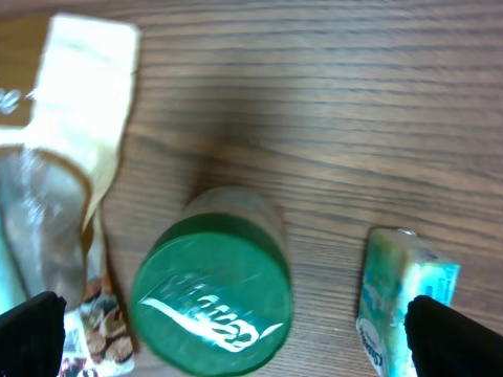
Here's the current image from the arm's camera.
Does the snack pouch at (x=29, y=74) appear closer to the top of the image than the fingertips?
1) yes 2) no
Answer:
1
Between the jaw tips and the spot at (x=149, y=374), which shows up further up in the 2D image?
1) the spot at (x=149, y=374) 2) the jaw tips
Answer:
2
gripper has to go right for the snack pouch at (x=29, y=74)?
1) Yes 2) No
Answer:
2
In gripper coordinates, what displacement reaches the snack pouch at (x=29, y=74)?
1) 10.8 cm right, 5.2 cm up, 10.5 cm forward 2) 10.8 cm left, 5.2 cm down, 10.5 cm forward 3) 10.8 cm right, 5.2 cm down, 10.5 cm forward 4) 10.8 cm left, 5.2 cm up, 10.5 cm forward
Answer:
4
